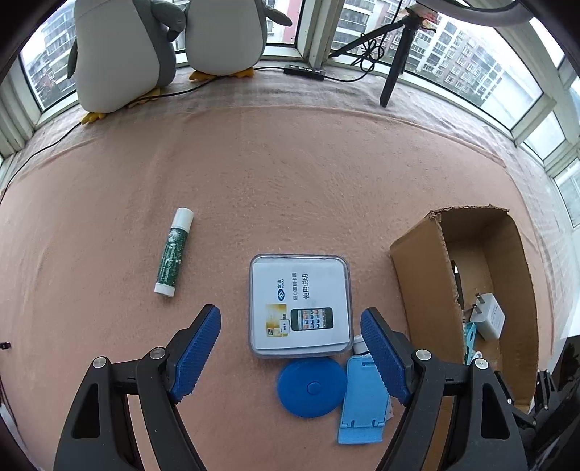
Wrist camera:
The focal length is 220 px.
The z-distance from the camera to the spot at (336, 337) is 14 cm.
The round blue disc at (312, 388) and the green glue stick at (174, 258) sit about 14 cm from each other.
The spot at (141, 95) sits 22 cm from the camera.
